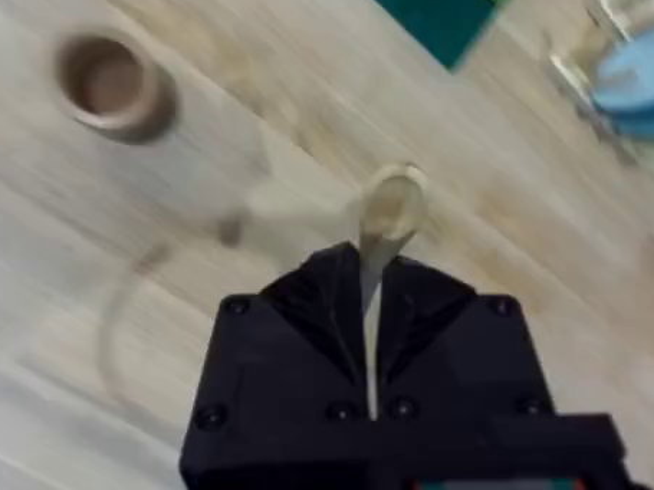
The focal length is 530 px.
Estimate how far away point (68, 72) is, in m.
0.303
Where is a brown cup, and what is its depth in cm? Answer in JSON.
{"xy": [115, 88], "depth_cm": 34.1}
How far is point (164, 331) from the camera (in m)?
0.366
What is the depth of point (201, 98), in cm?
36.6
